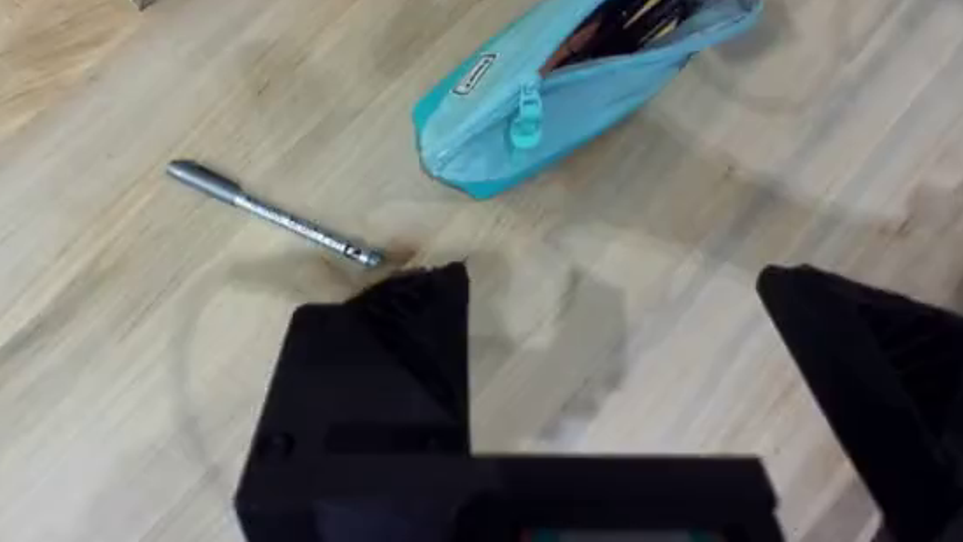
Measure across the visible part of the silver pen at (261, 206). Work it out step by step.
Real span ≈ 14.3 cm
Opposite edges: (169, 163), (382, 263)
Span in the image = √((382 − 169)² + (263 − 163)²) = 235 px
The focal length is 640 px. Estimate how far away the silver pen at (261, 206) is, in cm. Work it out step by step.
Distance from the camera = focal length × real span ÷ span in the image = 640 × 14.3 ÷ 235 = 38.9 cm
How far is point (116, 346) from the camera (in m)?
0.38
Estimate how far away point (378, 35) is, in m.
0.43
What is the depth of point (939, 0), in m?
0.50
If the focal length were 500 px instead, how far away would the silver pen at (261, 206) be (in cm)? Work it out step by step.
Distance from the camera = focal length × real span ÷ span in the image = 500 × 14.3 ÷ 235 = 30.4 cm
